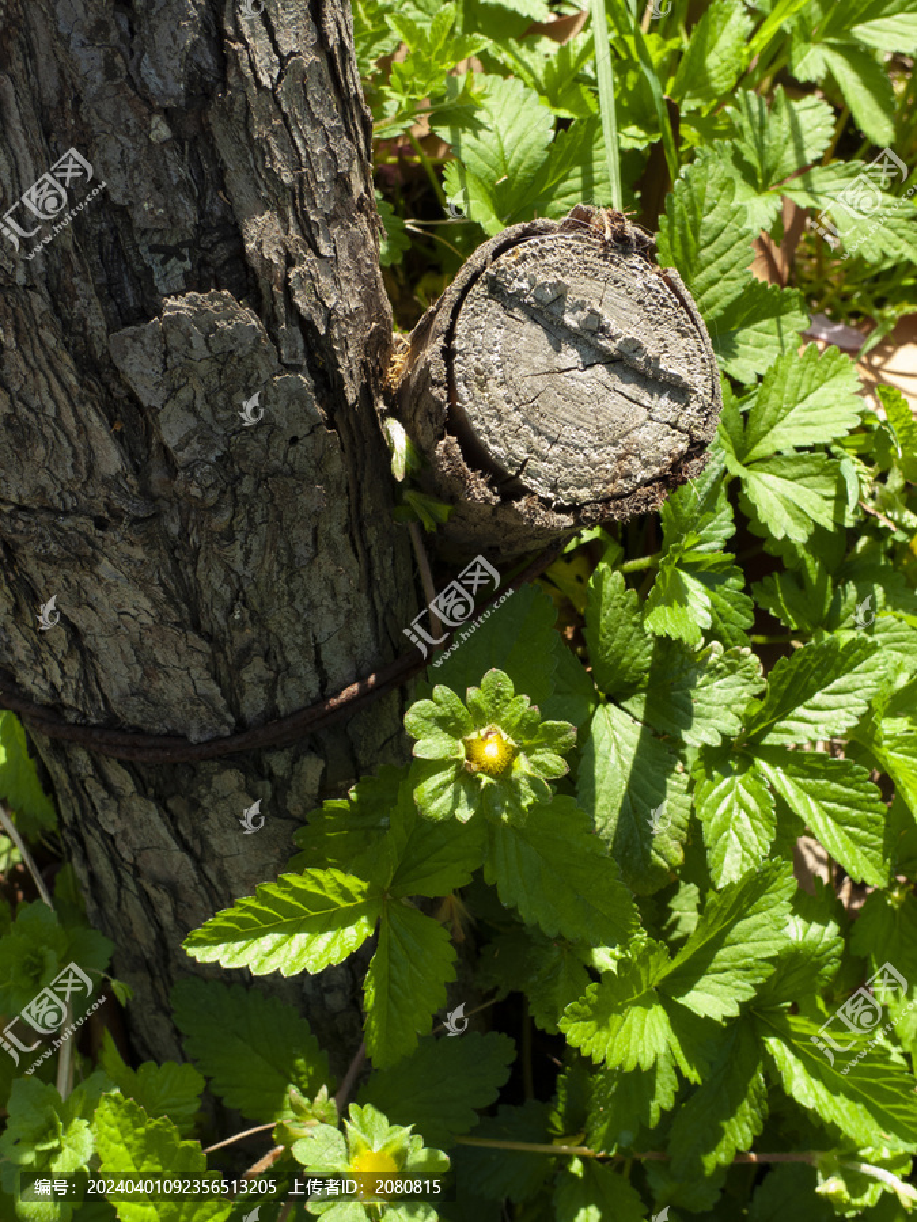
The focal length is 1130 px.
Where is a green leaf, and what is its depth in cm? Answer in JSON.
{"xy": [726, 270], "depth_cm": 23.1}
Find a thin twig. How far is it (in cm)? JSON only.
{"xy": [349, 1078], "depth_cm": 21.7}
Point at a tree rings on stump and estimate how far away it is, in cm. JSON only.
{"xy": [559, 384], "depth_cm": 17.7}
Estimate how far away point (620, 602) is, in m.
0.22
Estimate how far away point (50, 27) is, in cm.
14.6
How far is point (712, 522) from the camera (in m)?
0.23
